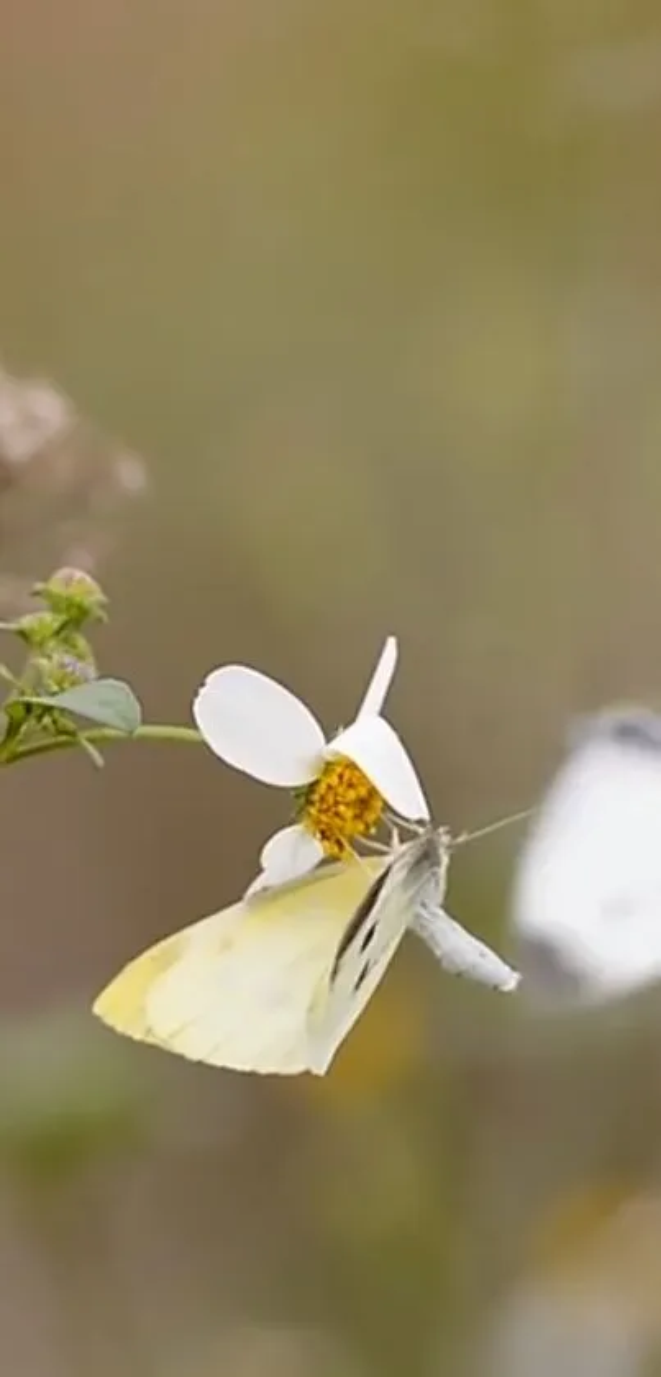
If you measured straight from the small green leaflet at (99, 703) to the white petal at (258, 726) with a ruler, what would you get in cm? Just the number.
1.3
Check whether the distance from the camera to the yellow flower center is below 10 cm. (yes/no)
no
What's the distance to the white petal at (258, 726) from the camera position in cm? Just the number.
19.8
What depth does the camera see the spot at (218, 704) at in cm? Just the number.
19.8
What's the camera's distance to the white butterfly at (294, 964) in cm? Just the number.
20.3
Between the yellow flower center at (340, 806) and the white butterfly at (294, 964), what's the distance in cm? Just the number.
1.3
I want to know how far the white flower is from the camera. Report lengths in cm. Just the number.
20.1
